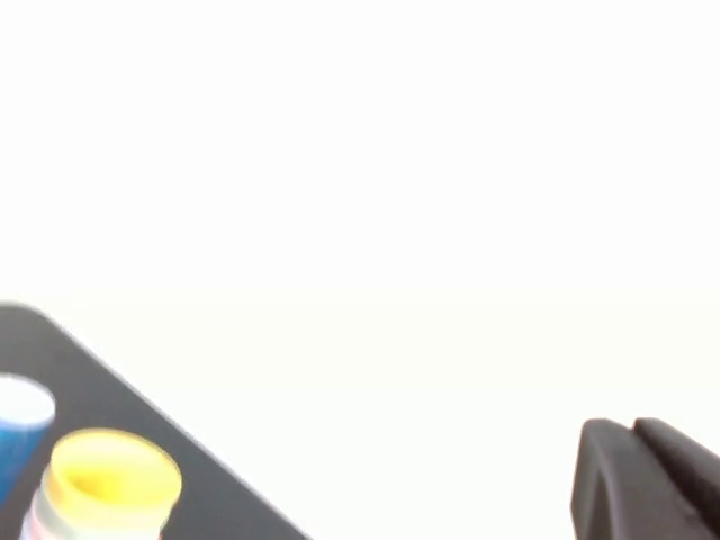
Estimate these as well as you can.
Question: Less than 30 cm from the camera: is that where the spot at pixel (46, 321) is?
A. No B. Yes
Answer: A. No

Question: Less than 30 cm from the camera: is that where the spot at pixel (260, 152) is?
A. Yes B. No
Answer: B. No

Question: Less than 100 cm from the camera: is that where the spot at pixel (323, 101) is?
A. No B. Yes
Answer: B. Yes

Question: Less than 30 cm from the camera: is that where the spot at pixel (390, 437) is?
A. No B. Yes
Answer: A. No

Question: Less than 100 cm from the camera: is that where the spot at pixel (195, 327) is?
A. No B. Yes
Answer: B. Yes

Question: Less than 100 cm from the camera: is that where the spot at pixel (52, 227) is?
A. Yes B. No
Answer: A. Yes

